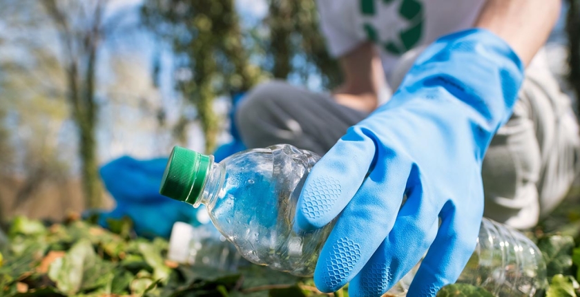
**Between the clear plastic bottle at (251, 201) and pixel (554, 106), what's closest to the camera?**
The clear plastic bottle at (251, 201) is nearer.

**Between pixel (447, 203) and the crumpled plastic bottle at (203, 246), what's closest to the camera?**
Pixel (447, 203) is nearer the lens.

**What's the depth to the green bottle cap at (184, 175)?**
It's 0.307 meters away.

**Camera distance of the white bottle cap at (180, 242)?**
Somewhere near 0.520 meters.

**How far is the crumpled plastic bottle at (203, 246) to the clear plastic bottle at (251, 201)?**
I get 0.212 meters.

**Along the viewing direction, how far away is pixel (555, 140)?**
Somewhere near 0.539 meters.

